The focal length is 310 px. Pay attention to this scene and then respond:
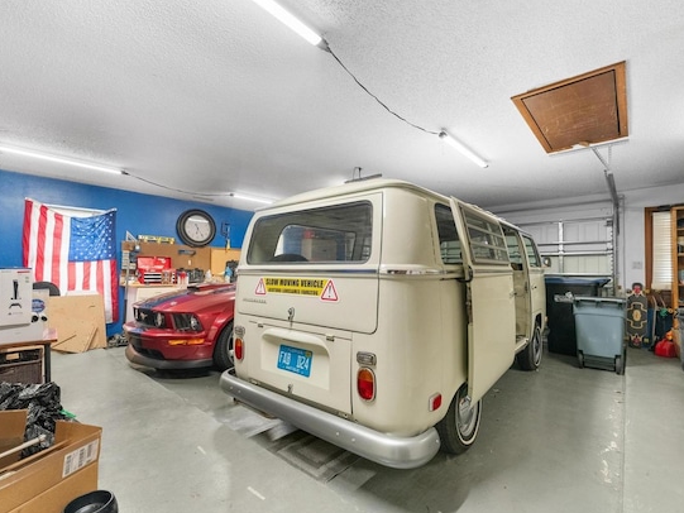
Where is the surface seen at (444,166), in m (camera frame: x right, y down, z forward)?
(1.65, -1.45, 4.95)

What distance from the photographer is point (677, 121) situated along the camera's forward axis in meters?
3.32

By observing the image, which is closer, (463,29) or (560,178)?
(463,29)

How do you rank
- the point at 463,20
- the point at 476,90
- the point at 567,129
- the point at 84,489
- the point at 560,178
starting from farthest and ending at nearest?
the point at 560,178
the point at 567,129
the point at 476,90
the point at 463,20
the point at 84,489

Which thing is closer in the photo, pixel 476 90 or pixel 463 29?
pixel 463 29

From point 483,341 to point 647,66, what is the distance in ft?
8.42

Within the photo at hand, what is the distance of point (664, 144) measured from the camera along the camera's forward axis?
395 cm

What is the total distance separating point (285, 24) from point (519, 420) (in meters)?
3.75

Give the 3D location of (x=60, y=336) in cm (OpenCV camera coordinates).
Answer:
(-471, 134, 529)

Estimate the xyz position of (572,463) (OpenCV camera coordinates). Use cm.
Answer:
(164, 147, 220)

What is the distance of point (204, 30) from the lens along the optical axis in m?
2.18

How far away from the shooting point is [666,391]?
3524 mm

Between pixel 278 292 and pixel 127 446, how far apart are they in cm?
175

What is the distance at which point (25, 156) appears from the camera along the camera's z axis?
180 inches

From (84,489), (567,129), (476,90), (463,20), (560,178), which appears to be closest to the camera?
(84,489)

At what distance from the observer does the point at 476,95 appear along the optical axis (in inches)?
114

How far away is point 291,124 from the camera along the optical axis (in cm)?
358

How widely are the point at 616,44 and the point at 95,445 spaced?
4254 millimetres

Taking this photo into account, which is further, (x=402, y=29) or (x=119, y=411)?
(x=119, y=411)

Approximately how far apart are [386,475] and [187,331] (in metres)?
2.72

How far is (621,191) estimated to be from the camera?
6362 mm

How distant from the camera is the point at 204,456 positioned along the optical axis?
2.30 meters

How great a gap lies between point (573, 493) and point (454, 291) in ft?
4.68
